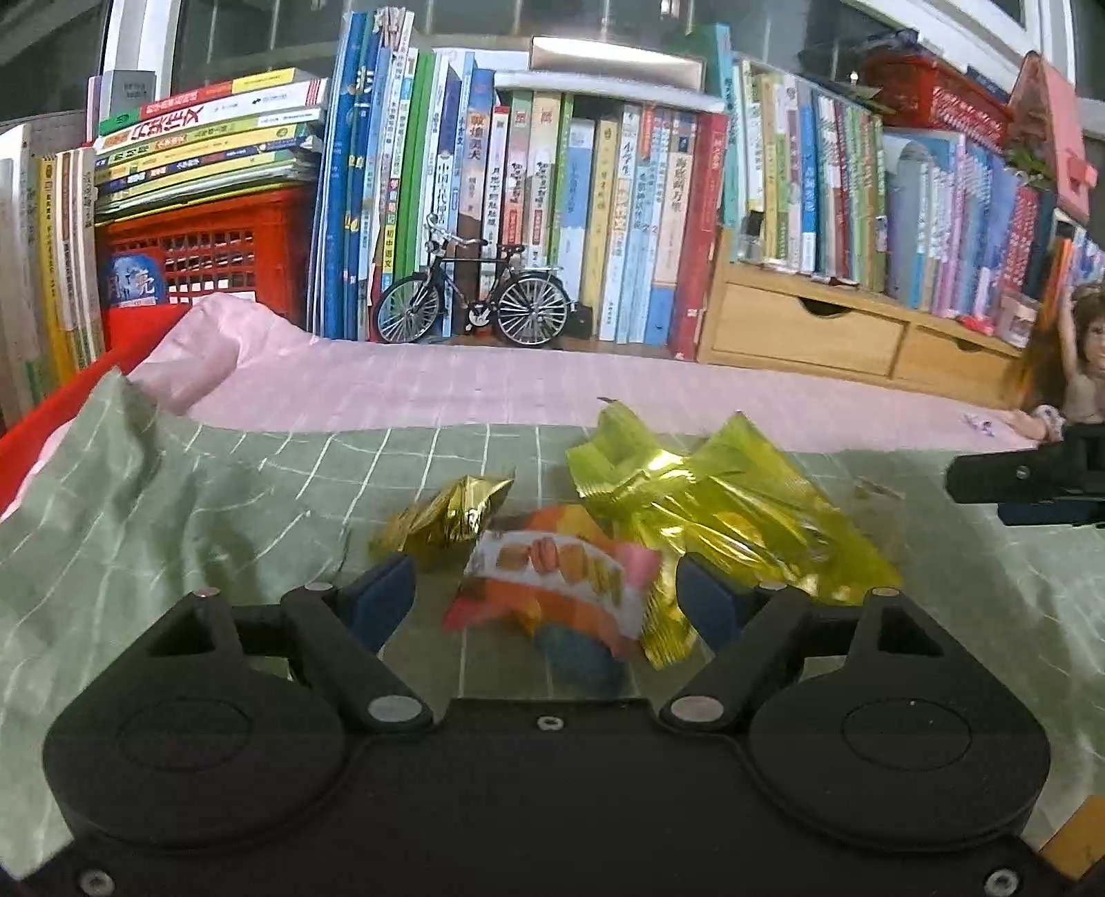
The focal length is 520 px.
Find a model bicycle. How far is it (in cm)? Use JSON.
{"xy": [527, 303], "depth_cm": 45.2}
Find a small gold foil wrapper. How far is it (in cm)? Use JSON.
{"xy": [450, 518], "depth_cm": 20.3}
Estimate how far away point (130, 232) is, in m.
0.33
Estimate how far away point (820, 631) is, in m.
0.08
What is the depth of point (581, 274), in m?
0.47
